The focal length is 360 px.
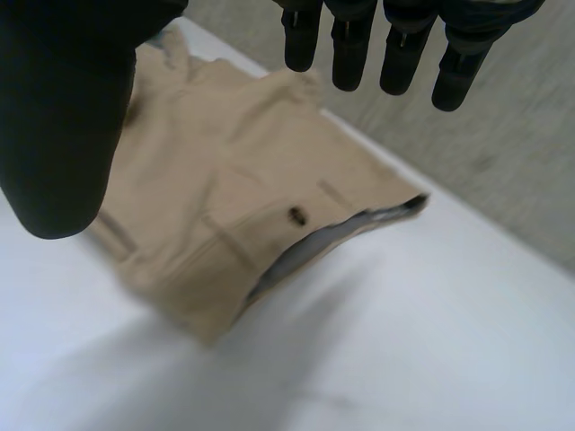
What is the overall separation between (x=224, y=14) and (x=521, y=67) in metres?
0.60

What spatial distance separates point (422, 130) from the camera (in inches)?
24.03

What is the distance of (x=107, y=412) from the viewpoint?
24.6cm

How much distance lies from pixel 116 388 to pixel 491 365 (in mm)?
370

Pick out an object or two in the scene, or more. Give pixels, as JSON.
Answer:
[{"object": "shorts", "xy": [225, 224]}]

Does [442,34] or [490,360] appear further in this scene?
[442,34]

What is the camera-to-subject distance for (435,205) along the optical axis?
0.56 meters

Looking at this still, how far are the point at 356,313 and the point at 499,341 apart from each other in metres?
0.18

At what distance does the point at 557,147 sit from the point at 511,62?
0.464 feet

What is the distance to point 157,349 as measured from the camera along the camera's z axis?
284mm

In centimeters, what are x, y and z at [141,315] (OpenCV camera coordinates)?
(-12.1, 8.7, 29.8)

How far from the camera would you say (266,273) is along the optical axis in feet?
1.15

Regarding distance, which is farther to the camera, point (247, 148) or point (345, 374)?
point (247, 148)

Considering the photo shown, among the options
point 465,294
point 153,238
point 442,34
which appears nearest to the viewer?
point 153,238

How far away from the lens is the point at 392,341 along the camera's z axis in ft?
1.18

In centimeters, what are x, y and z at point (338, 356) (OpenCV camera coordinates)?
(5.0, 13.4, 33.0)

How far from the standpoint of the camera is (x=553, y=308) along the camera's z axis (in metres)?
0.47

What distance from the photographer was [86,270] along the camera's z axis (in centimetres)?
30.6
